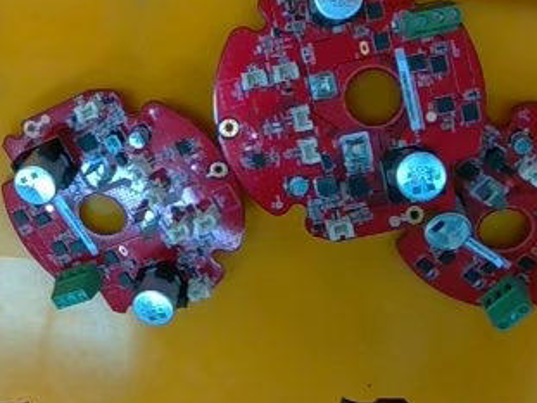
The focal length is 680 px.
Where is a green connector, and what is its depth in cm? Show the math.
Pixel: (508, 301)
Edges: (489, 316), (527, 288)
Size in pixels = √((527 − 489)² + (316 − 288)²) = 47 px
Physical size ≈ 1.8 cm
Depth = focal length × physical size / size in pixels = 680 × 1.8 / 47 = 26.0 cm
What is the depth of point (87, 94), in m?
0.24
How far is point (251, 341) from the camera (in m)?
0.28
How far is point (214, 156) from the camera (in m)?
0.24
